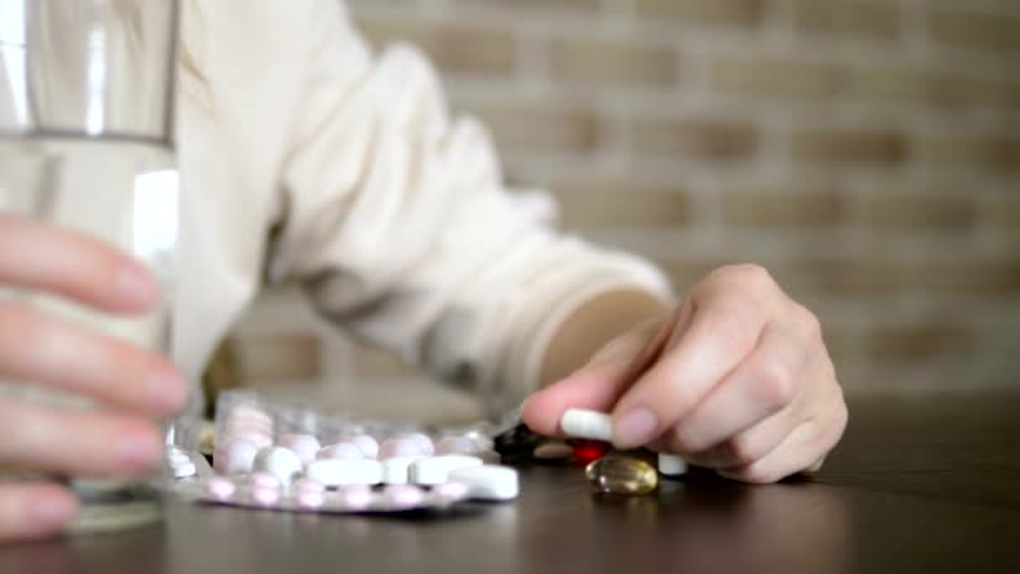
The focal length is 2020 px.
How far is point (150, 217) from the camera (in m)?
0.519
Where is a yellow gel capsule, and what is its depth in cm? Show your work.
Location: (623, 475)
Edges: (584, 470), (658, 479)
Size in the image = sqrt((658 - 584)**2 + (479 - 470)**2) = 75 px
Physical size ~ 2.2 cm
Distance from the camera = focal length * physical size / size in the image = 2020 * 2.2 / 75 = 59.3 cm
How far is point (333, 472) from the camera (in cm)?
58.7
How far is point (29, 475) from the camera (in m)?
0.505
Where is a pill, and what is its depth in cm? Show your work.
Location: (344, 472)
Edges: (306, 470), (381, 472)
Size in the image = sqrt((381 - 306)**2 + (472 - 470)**2) = 75 px
Physical size ~ 2.2 cm
Distance from the camera = focal length * physical size / size in the image = 2020 * 2.2 / 75 = 59.3 cm
